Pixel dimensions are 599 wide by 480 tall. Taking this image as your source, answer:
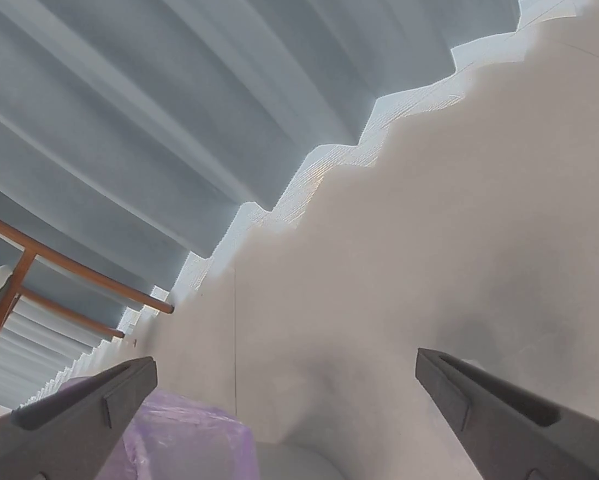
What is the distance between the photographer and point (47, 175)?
50.3 cm

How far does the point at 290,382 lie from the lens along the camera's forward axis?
1.289 feet

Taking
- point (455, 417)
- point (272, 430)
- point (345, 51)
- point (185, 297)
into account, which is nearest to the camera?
point (455, 417)

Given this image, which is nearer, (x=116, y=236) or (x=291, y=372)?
(x=291, y=372)

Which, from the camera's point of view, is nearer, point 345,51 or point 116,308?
point 345,51

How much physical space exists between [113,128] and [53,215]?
0.276 m

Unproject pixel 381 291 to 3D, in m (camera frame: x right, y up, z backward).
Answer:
(0.113, -0.071, -0.380)

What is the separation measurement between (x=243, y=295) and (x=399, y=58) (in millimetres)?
573

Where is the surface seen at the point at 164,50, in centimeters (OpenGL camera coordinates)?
(-23.3, 32.6, -39.2)

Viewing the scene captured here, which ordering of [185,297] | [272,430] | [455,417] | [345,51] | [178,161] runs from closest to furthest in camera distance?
[455,417]
[272,430]
[345,51]
[178,161]
[185,297]

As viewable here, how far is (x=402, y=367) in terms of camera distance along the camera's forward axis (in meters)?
0.306

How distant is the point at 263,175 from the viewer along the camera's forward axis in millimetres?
579

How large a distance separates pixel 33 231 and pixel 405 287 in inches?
33.06

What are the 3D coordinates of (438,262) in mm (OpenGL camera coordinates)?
(180, -31, -344)

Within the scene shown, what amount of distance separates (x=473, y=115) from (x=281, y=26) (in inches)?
14.01

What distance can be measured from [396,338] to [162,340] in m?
0.635

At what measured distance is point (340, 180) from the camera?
56.7 centimetres

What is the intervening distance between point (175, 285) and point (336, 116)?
62.5 cm

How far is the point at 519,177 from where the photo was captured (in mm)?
315

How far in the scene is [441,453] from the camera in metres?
0.227

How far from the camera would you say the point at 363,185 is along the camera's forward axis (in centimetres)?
51.3

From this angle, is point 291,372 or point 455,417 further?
point 291,372

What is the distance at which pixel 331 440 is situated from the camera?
307 millimetres
